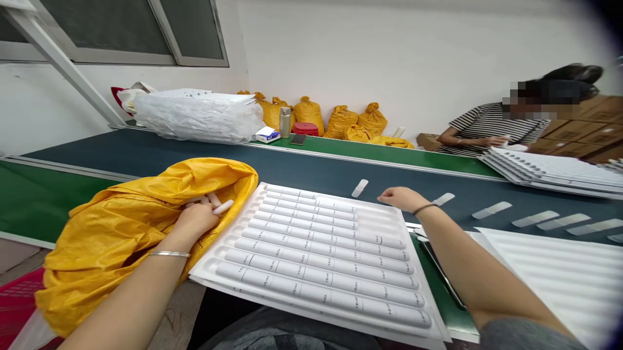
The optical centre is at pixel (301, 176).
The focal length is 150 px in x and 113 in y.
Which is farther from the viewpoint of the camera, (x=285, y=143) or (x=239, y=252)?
(x=285, y=143)

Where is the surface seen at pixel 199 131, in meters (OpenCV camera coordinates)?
(-0.467, -0.270, 0.698)

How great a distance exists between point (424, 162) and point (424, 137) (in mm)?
1579

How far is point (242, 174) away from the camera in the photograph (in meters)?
0.454

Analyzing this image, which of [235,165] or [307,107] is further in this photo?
[307,107]

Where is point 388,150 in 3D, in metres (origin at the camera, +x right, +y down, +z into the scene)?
(0.579, -0.229, 1.023)

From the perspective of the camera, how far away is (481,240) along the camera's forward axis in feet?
1.315

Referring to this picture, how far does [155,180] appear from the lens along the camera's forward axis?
343 millimetres

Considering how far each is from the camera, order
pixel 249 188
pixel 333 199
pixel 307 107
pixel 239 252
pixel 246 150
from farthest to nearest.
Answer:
pixel 307 107 > pixel 246 150 > pixel 333 199 > pixel 249 188 > pixel 239 252

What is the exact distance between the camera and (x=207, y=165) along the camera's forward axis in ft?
1.291

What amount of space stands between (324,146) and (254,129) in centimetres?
41.7

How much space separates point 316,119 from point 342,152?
144.8 centimetres

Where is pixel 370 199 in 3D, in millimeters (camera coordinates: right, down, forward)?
(251, 113, 557)

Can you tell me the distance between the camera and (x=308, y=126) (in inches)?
67.19

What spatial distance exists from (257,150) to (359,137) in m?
1.486

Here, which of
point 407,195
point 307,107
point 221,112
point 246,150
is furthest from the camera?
point 307,107

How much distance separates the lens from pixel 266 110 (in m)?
1.905

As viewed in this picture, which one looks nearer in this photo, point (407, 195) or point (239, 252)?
point (239, 252)

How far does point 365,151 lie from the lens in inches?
37.62

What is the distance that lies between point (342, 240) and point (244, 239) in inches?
8.45

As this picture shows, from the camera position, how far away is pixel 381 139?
133.1cm

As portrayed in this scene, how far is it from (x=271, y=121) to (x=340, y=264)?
2.009 meters

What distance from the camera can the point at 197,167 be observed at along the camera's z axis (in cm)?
38.0
